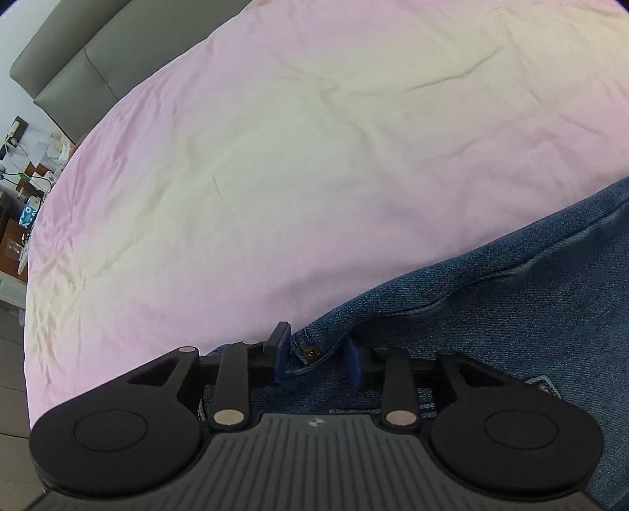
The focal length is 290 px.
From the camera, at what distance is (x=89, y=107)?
59.6 centimetres

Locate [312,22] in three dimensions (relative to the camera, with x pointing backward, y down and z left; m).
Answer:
(-0.289, -0.315, 0.005)

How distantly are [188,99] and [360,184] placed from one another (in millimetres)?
289

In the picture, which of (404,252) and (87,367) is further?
(87,367)

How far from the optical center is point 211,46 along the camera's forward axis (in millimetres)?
356

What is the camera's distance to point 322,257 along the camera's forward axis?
0.597ft

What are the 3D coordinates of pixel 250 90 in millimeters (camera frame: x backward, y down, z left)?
(-274, -187, 72)

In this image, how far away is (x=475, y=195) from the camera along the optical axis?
0.16 meters

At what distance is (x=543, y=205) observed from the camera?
13.6cm

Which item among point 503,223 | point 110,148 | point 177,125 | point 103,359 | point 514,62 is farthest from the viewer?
point 110,148

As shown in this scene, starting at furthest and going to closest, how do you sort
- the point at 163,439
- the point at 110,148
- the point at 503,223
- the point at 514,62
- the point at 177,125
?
the point at 110,148 → the point at 177,125 → the point at 514,62 → the point at 503,223 → the point at 163,439

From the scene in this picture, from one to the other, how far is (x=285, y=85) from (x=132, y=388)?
0.942 feet

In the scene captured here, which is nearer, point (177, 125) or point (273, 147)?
point (273, 147)

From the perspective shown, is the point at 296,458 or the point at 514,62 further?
the point at 514,62

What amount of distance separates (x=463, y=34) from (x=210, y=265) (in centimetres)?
32.7

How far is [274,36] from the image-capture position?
302 millimetres

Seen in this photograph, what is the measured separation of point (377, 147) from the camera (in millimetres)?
194

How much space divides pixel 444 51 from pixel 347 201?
0.18 metres

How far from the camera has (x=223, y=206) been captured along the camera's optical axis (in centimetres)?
23.0

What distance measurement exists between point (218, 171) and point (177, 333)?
5.75 inches

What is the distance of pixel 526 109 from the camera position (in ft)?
0.51

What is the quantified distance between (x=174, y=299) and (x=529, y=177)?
0.28 meters

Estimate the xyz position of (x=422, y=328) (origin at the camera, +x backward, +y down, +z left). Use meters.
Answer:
(-0.136, 0.033, -0.053)
